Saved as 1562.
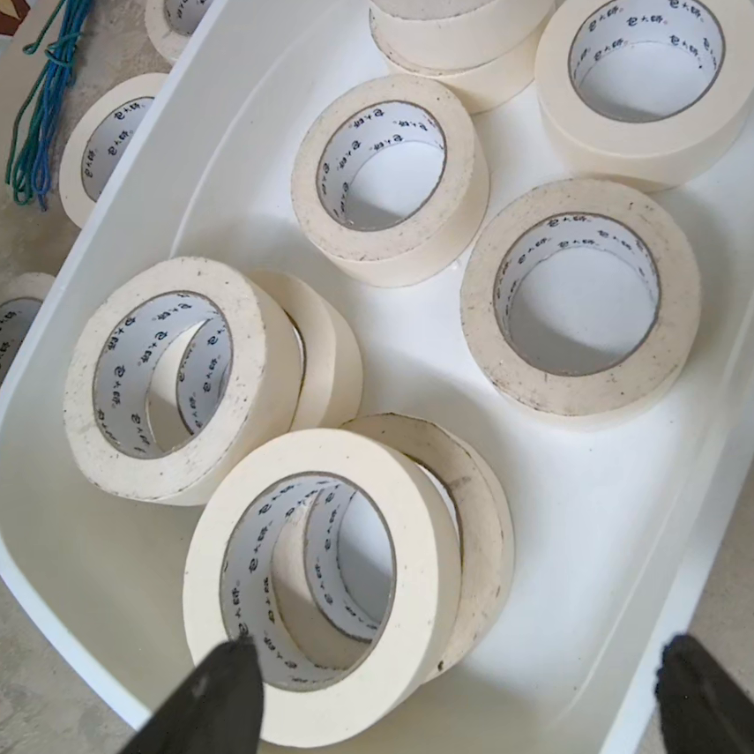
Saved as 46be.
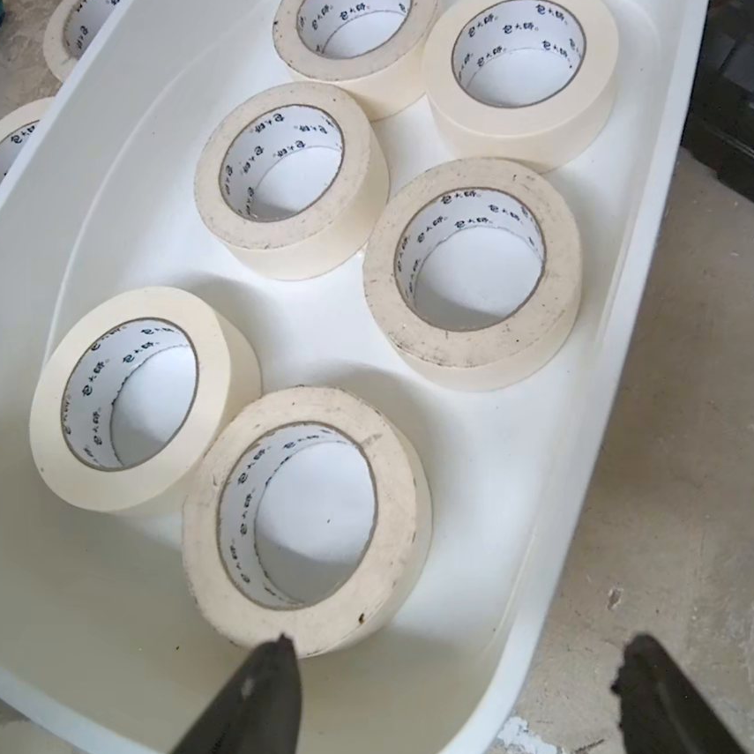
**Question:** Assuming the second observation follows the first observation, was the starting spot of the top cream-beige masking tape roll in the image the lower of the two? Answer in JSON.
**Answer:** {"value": "yes"}

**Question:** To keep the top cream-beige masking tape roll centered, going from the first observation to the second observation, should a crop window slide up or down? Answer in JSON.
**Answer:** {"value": "up"}

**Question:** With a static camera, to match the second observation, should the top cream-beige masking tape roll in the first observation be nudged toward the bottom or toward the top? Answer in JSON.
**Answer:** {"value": "toward the top"}

